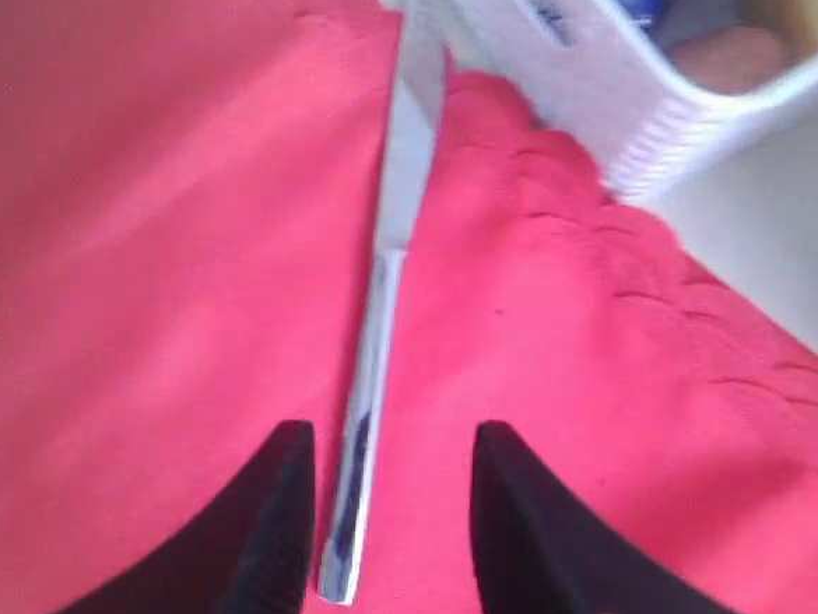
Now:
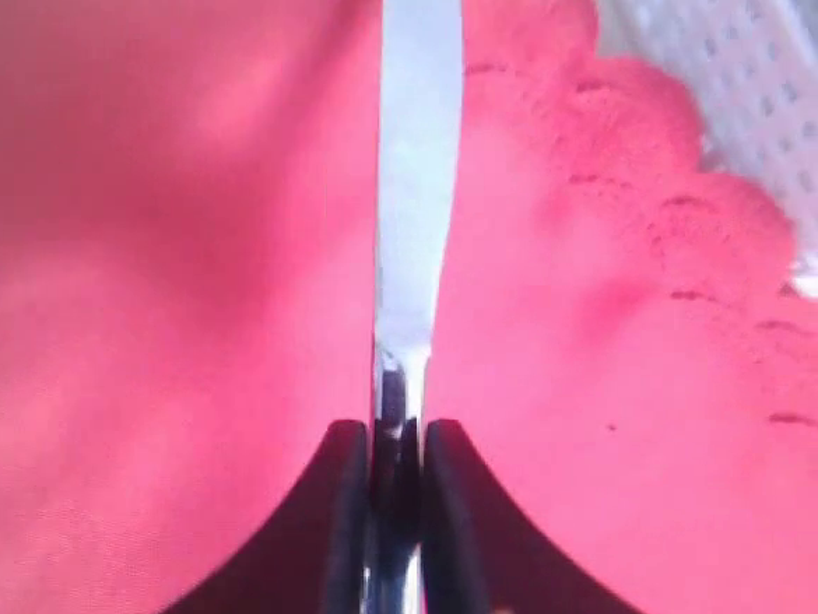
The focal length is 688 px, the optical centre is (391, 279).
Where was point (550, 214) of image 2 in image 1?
[436, 174]
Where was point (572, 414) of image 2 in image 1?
[467, 308]
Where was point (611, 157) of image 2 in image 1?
[473, 130]
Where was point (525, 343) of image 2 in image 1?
[429, 264]
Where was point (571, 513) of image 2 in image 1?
[473, 376]
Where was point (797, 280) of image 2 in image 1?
[617, 195]
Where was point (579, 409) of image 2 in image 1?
[472, 304]
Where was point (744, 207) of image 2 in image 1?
[566, 149]
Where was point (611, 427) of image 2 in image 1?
[499, 311]
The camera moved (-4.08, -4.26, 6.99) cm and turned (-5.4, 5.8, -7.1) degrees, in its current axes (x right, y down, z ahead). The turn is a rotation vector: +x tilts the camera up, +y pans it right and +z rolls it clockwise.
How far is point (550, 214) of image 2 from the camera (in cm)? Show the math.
Same point in image 1: (436, 174)
Lens distortion: small
Without the rotation = (436, 174) rotated by (5.4, -5.8, 7.1) degrees = (384, 109)
Parallax in x = 384 − 550 = -166 px
Pixels from centre = 384 − 391 = -7 px
Depth = (focal length × move right − pixels from centre × move ahead) / parallax = (688 × (-4.08) − (-7) × 6.99) / (-166) = (-2807.04 − (-48.93)) / (-166) = -2758.11 / (-166) = 16.6 cm
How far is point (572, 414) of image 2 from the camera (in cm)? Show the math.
Same point in image 1: (467, 308)
Lens distortion: small
Without the rotation = (467, 308) rotated by (5.4, -5.8, 7.1) degrees = (397, 248)
Parallax in x = 397 − 572 = -175 px
Pixels from centre = 397 − 391 = 6 px
Depth = (focal length × move right − pixels from centre × move ahead) / parallax = (688 × (-4.08) − 6 × 6.99) / (-175) = (-2807.04 − 41.94) / (-175) = -2848.98 / (-175) = 16.3 cm
